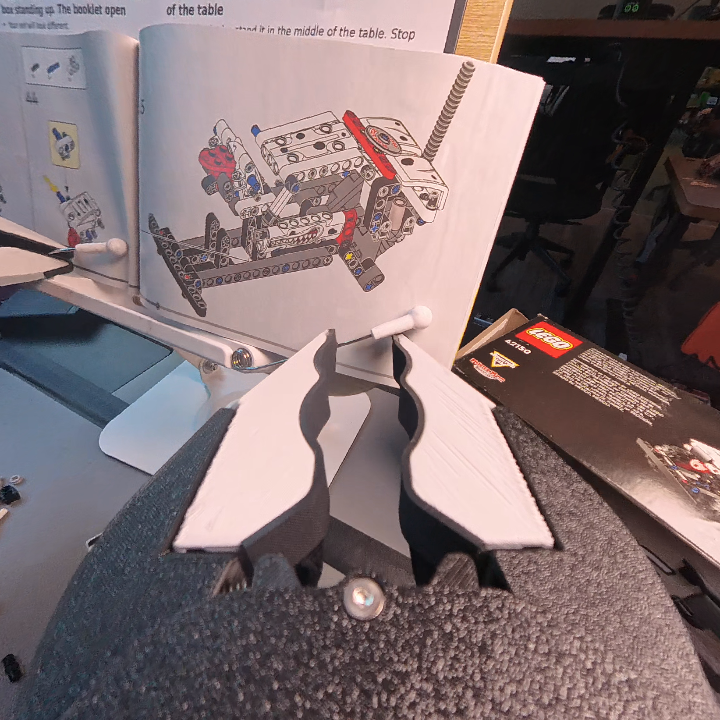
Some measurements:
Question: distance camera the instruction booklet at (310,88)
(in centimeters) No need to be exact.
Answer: 14 cm

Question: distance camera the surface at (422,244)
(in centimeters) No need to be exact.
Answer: 14 cm

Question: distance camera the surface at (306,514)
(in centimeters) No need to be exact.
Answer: 7 cm

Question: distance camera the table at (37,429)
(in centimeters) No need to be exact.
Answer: 35 cm

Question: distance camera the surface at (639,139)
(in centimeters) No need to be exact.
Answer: 129 cm

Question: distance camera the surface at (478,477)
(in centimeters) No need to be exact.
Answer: 7 cm

